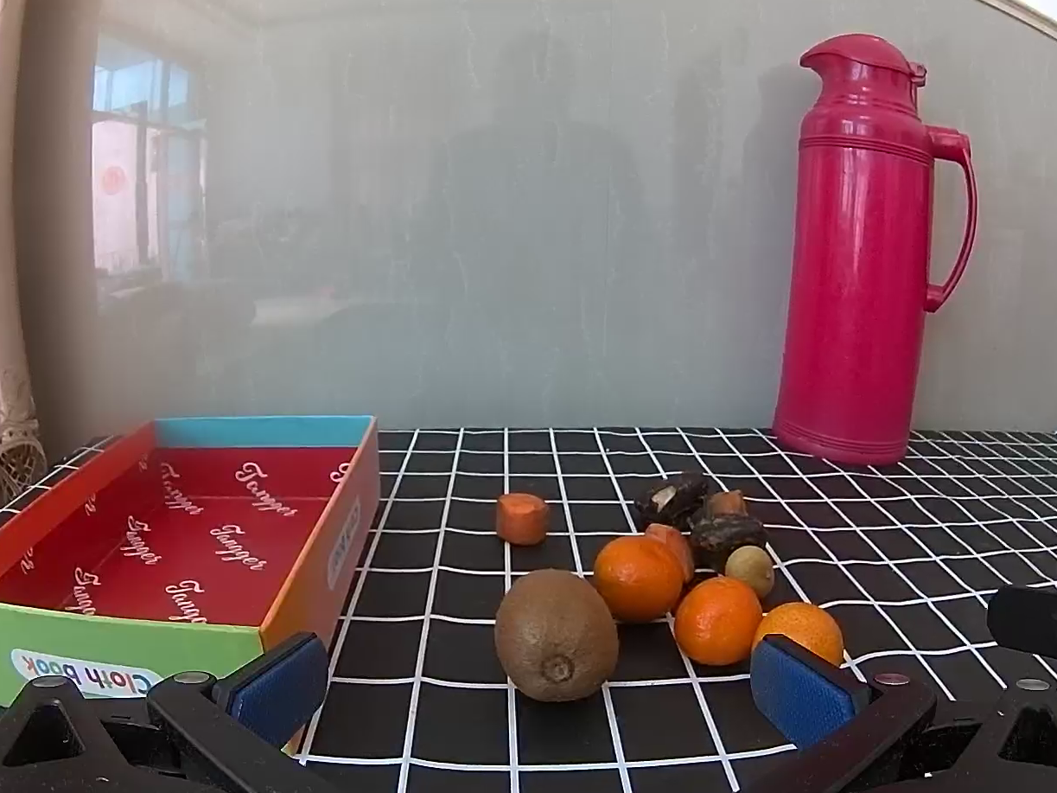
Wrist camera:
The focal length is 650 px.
Prompt: If a radar at the camera scanned the scene, which of the kiwi near 556,635 or the pink flask near 858,250 would give the shorter echo delay?
Response: the kiwi

Prompt: Turning the picture 90 degrees clockwise into portrait, which half would hold the open box near 136,630, the bottom or top?
Response: top

Prompt: If the pink flask near 858,250 should be pushed away from the kiwi near 556,635, do the fingers go on its left or right side in the camera image?
Response: left

Prompt: If this photo were cut into a left photo and a right photo, which one, left or right, would the pink flask near 858,250 mostly be missing from?
Response: left

